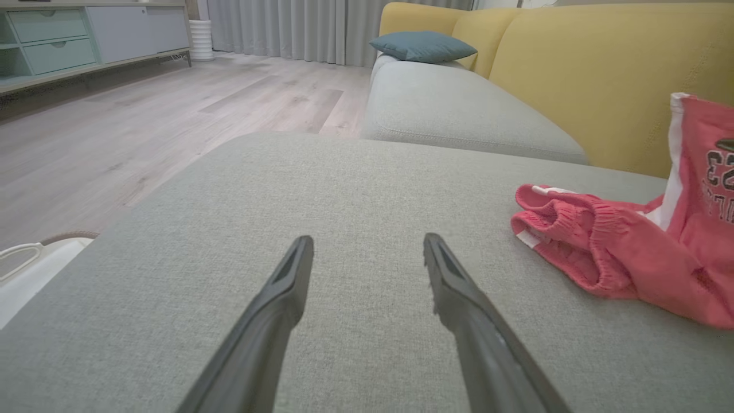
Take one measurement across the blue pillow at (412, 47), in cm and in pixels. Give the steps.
Real size ≈ 58.8 cm
Edge pixels: (374, 47), (472, 47)
Size in the image = 472 - 374 = 98 px
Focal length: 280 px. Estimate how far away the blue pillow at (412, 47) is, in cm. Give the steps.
Depth = focal length × real size / size in the image = 280 × 58.8 / 98 = 168.0 cm
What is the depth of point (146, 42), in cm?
198.7
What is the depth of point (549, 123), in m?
0.767
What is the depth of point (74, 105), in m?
1.493
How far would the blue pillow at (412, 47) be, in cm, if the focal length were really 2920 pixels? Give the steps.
Depth = focal length × real size / size in the image = 2920 × 58.8 / 98 = 1752.0 cm
